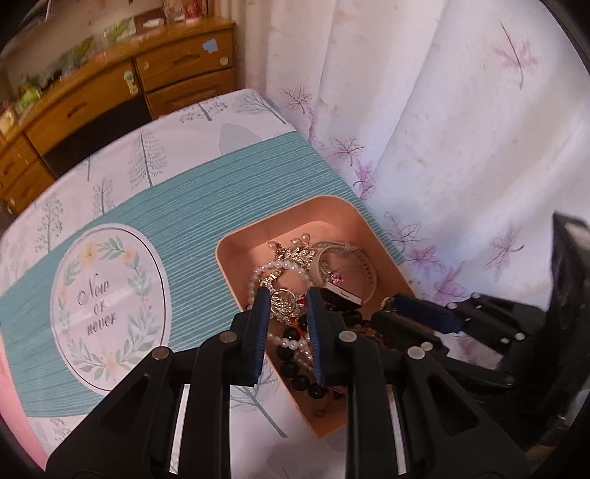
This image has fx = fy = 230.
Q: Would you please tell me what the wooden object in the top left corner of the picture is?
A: It is a piece of wooden furniture with drawers.
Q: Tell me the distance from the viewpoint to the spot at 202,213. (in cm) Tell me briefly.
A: 24.2 centimetres.
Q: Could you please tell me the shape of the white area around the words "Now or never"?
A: An oval.
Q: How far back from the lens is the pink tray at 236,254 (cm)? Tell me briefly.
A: The pink tray at 236,254 sits about 21.3 centimetres away.
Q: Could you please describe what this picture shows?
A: A black gripper reaches over a peach-coloured tray of beaded and pearl jewellery on a bed or table covered with a patterned cloth, with a white floral curtain and wooden drawers nearby.
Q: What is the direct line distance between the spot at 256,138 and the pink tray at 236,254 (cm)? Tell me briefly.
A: It's about 17.9 centimetres.
